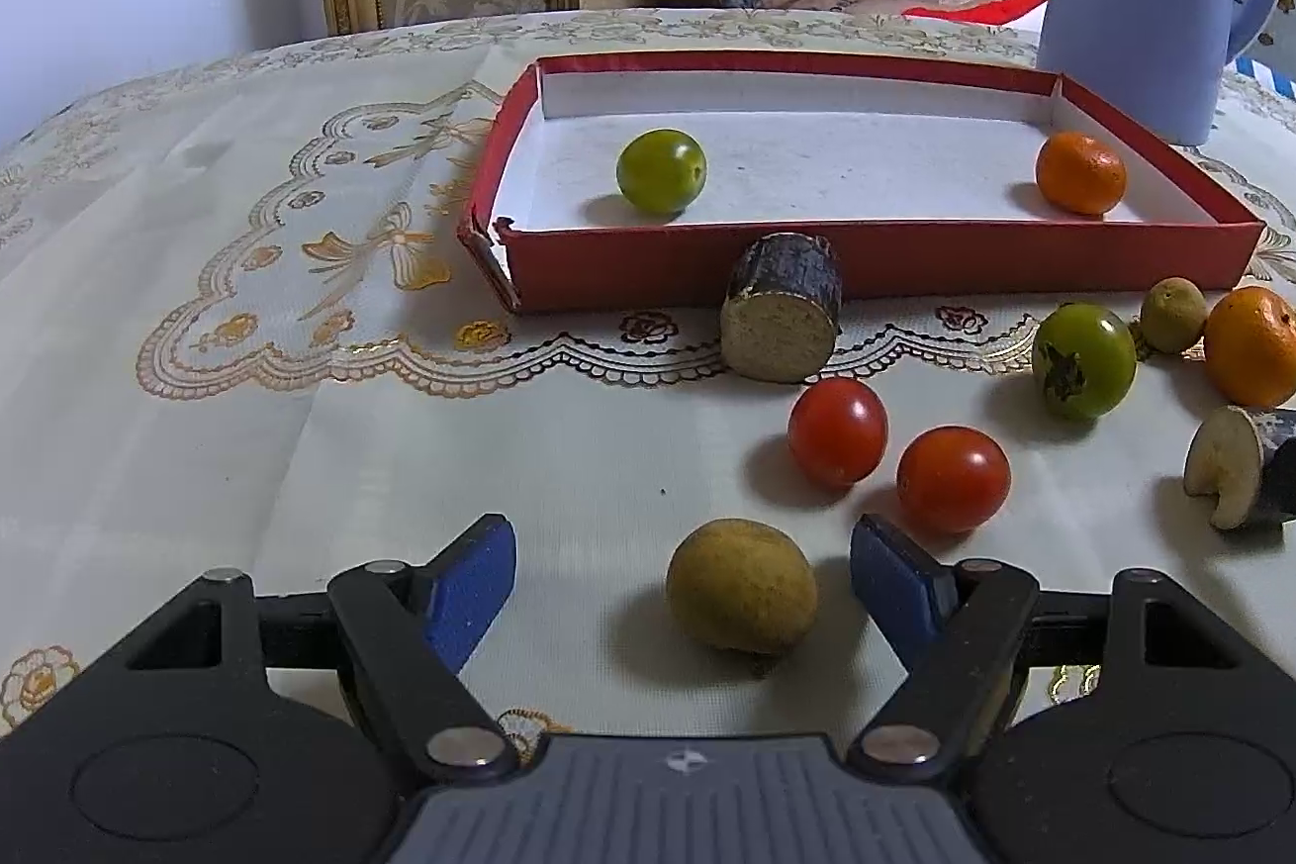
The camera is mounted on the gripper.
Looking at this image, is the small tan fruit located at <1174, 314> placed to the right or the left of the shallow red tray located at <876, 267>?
right
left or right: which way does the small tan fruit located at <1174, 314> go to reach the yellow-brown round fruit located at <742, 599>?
left
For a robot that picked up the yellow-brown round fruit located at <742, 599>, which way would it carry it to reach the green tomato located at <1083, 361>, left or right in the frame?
right
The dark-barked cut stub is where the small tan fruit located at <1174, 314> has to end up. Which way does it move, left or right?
left
